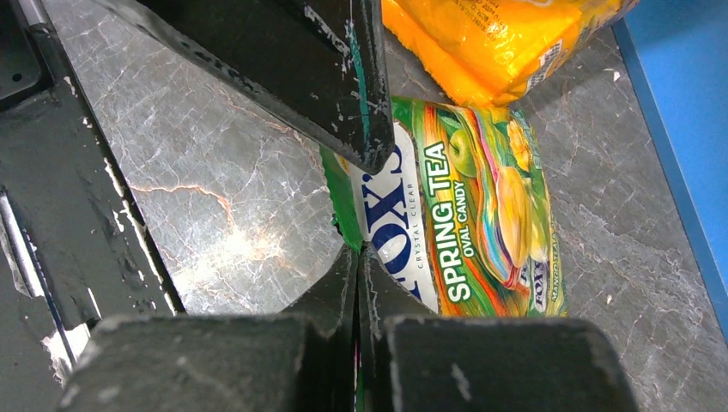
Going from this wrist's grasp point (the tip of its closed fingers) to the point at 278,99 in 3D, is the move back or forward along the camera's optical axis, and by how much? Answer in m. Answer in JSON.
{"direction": "back", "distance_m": 0.060}

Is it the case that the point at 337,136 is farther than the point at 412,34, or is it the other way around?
the point at 412,34

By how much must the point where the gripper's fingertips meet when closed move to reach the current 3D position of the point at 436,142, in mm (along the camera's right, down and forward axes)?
(36, -47, 22)

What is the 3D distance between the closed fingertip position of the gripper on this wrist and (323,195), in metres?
0.095

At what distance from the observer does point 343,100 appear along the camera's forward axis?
0.099 metres

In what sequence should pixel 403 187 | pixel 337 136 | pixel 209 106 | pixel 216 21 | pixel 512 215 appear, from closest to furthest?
1. pixel 216 21
2. pixel 337 136
3. pixel 403 187
4. pixel 512 215
5. pixel 209 106

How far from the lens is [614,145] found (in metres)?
0.251

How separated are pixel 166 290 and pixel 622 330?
276mm

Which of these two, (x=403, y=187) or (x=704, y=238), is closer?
(x=403, y=187)

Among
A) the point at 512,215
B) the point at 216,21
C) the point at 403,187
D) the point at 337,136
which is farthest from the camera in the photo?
the point at 512,215

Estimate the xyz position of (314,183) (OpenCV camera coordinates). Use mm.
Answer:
(-31, -16, 240)

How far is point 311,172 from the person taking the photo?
242 millimetres

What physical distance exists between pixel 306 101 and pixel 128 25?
255 mm

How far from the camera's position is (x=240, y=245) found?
22.9 cm

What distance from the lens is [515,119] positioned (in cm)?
20.9

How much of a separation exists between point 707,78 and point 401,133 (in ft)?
0.793

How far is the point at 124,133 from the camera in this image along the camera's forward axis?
9.66 inches

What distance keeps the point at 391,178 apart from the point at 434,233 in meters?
0.032

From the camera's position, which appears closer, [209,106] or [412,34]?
[412,34]

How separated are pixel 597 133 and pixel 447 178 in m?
0.151

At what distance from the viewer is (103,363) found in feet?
0.103

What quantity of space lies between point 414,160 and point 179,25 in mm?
111

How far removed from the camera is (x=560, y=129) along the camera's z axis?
9.96 inches

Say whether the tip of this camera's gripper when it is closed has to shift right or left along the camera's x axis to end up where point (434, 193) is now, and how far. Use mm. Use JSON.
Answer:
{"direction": "right", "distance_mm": 34}

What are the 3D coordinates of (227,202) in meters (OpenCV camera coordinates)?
(-0.085, -0.003, 0.236)

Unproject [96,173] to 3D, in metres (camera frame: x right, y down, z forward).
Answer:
(-0.171, -0.022, 0.237)

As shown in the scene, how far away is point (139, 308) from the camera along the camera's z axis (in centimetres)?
21.8
